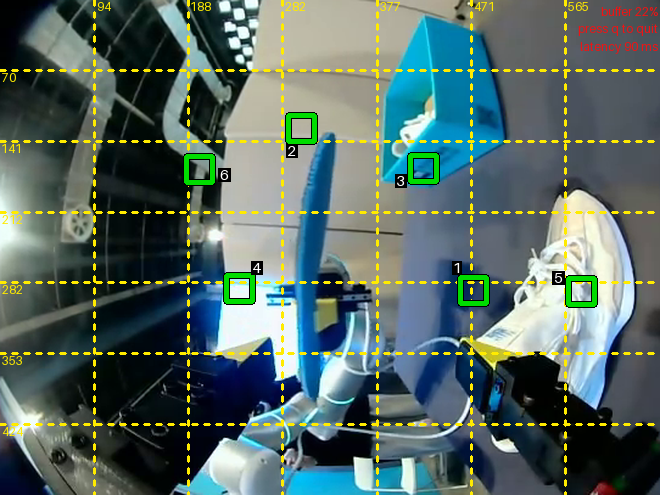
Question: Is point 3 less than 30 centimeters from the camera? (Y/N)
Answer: N.

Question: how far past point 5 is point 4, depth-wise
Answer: 177 centimeters.

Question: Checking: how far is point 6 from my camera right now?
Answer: 553 centimeters.

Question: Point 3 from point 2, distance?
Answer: 144 centimeters.

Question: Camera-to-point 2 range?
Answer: 173 centimeters.

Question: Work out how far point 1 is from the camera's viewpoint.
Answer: 44 centimeters.

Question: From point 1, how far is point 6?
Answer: 651 centimeters.

